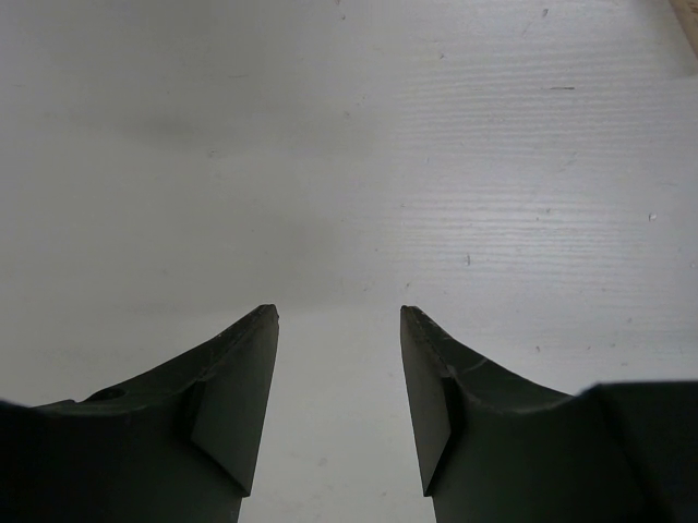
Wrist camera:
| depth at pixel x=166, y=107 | 0.18 metres |
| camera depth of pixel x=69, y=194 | 0.20 metres |
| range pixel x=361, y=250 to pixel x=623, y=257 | 0.13 metres |
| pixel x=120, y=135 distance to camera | 0.19 metres |
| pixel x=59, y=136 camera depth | 0.19 metres |
